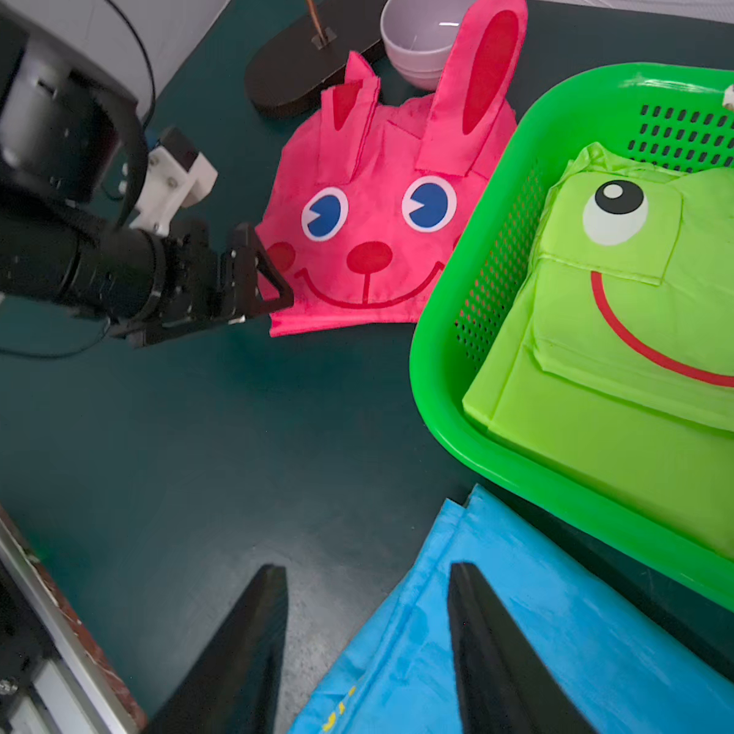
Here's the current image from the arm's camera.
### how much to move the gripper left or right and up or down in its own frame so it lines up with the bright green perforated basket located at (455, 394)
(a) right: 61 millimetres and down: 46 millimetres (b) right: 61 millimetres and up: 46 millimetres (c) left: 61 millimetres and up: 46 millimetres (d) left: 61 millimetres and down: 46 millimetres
(a)

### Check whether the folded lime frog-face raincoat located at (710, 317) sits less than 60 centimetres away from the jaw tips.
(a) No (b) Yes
(b)

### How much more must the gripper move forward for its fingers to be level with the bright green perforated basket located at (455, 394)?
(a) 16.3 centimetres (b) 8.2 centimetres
(a)

